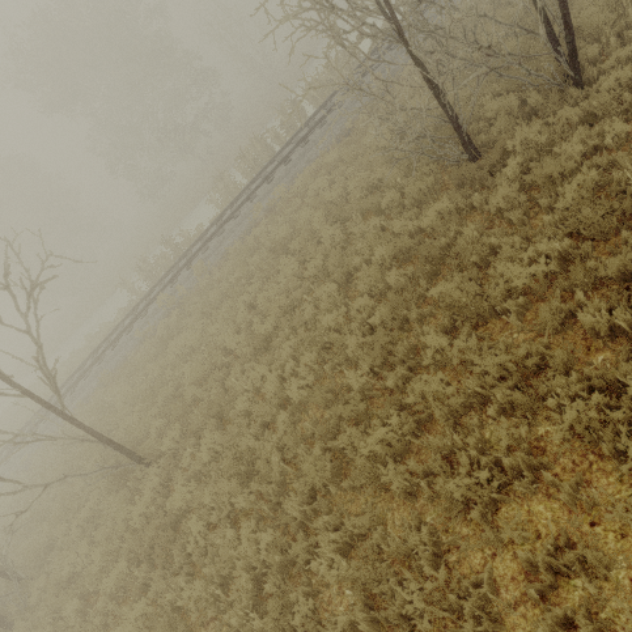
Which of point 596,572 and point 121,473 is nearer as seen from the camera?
point 596,572

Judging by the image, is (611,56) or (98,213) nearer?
(611,56)

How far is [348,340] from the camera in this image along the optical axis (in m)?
7.03

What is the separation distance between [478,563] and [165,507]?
6.45 m

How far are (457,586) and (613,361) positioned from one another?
9.35 ft

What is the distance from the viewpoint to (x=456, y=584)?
4568 mm

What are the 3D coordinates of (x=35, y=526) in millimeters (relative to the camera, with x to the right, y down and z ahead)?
(-8360, 6231, 12154)

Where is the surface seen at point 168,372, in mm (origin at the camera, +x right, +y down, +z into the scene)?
(-4506, 1669, 12406)

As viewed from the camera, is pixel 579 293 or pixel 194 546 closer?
pixel 579 293

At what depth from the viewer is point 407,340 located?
274 inches

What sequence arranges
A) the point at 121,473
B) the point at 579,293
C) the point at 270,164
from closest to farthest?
the point at 579,293
the point at 121,473
the point at 270,164

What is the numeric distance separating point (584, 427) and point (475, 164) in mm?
5199

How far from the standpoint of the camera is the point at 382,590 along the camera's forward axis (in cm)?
477

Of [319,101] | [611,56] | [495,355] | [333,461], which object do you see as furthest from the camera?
[319,101]

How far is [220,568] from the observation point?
6.24 m

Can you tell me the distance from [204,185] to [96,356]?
53.5 feet

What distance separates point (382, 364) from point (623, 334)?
3.12 m

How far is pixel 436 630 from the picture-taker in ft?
14.6

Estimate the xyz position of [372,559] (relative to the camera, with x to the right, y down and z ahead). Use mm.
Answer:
(608, 2756, 5055)

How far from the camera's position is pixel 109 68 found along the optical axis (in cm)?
3435

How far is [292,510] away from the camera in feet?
20.3
